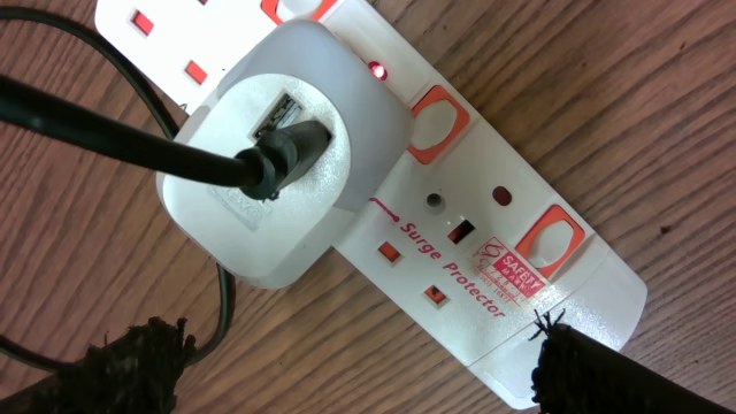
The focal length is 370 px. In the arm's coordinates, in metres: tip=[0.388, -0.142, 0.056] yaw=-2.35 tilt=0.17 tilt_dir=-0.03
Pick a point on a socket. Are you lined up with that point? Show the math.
Socket: at (483, 230)
Spot straight below the gripper: (377, 272)
Gap right in the picture ≈ 0.034 m
Gap up in the picture ≈ 0.018 m
Picture right, in the arm's axes = (cos(yaw), sin(yaw)) = (cos(-2.35), sin(-2.35)) = (-0.703, -0.711)
Picture up, in the arm's axes = (-sin(yaw), cos(yaw)) = (0.711, -0.703)
Move = gap right × picture right + gap up × picture up = 0.034 × (-0.703, -0.711) + 0.018 × (0.711, -0.703) = (-0.011, -0.037) m
New position = tip + move = (0.388, -0.142) + (-0.011, -0.037) = (0.377, -0.179) m
Distance to move = √((-0.011)² + (-0.037)²) = 0.039 m
Lined up (within 0.02 m)? 0.039 ≥ 0.02, so no
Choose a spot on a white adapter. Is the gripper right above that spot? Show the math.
White adapter: at (311, 198)
Spot straight below the gripper: (377, 272)
Gap right in the picture ≈ -0.013 m
Gap up in the picture ≈ 0.036 m
Picture right, in the arm's axes = (cos(yaw), sin(yaw)) = (cos(-2.35), sin(-2.35)) = (-0.703, -0.711)
Picture up, in the arm's axes = (-sin(yaw), cos(yaw)) = (0.711, -0.703)
Move = gap right × picture right + gap up × picture up = -0.013 × (-0.703, -0.711) + 0.036 × (0.711, -0.703) = (0.035, -0.016) m
New position = tip + move = (0.388, -0.142) + (0.035, -0.016) = (0.423, -0.158) m
Distance to move = √(0.035² + (-0.016)²) = 0.038 m
Lined up (within 0.02 m)? 0.038 ≥ 0.02, so no
